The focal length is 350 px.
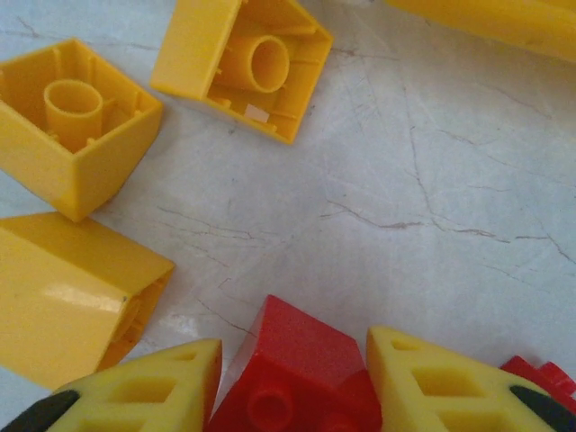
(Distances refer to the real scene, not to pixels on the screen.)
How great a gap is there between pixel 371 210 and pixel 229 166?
4.5 cm

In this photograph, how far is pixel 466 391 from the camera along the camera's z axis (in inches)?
2.59

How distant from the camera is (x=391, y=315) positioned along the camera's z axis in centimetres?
11.2

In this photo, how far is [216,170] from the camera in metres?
0.109

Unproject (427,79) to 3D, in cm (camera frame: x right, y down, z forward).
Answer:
(4.2, -4.1, 10.4)

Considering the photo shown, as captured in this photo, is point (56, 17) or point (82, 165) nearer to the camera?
point (82, 165)

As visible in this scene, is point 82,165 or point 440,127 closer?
point 82,165

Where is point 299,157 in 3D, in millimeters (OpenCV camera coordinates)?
(5, -18, 108)

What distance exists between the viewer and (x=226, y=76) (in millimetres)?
85

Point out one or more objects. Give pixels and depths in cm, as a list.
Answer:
- tilted red brick (301, 346): 8.8 cm
- table (432, 180): 10.7 cm

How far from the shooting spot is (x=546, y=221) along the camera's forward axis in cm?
10.7

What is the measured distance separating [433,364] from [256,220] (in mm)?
62

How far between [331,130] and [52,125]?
0.245 feet

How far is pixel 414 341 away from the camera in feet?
0.267

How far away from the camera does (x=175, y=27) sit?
0.295 ft

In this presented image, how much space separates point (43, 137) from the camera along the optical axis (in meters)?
0.079
